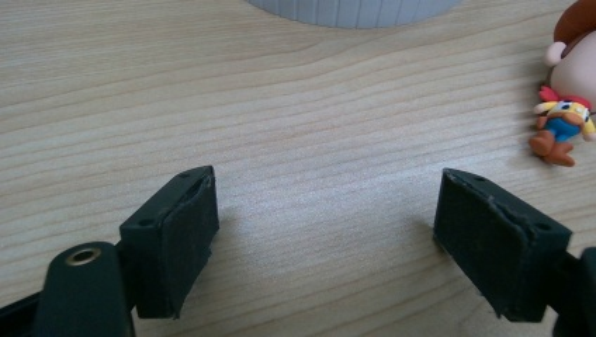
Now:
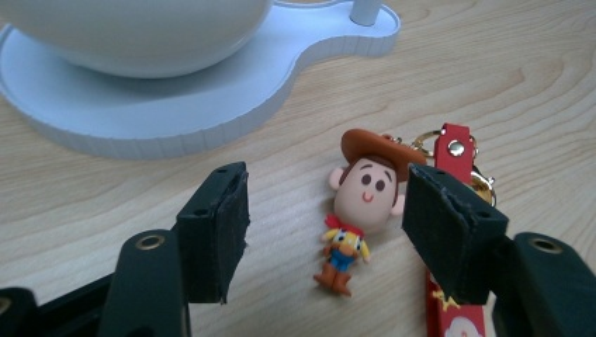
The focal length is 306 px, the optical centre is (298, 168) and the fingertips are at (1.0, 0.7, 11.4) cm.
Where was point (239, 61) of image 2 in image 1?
out of view
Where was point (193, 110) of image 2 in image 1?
out of view
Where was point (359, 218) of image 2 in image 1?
[588, 88]
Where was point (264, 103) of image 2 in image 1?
out of view
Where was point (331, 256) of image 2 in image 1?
[547, 126]
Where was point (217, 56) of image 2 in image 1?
out of view
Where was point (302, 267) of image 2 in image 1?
[505, 138]
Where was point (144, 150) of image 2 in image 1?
[339, 19]
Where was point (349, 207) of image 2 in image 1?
[575, 78]
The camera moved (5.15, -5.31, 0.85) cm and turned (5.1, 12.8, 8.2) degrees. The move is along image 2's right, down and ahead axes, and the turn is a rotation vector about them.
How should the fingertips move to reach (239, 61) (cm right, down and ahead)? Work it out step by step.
Match in image 1: out of view, so can't triangulate
Estimated depth ≈ 18.5 cm
Right of the camera = (x - centre x) · depth / focal length = (239 - 298) · 18.5 / 306 = -3.6 cm
Down from the camera = (y - centre y) · depth / focal length = (61 - 168) · 18.5 / 306 = -6.5 cm
Offset = (right, down, depth) - fingertips = (-3.6, -6.5, 18.5) - (1.0, 0.7, 11.4) = (-4.6, -7.2, 7.1) cm
Between the fingers? no
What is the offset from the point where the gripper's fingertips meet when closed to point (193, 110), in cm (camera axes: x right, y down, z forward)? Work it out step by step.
Match in image 1: out of view, so can't triangulate
Estimated depth ≈ 15.6 cm
Right of the camera = (x - centre x) · depth / focal length = (193 - 298) · 15.6 / 306 = -5.4 cm
Down from the camera = (y - centre y) · depth / focal length = (110 - 168) · 15.6 / 306 = -3.0 cm
Offset = (right, down, depth) - fingertips = (-5.4, -3.0, 15.6) - (1.0, 0.7, 11.4) = (-6.4, -3.7, 4.2) cm
Between the fingers? no
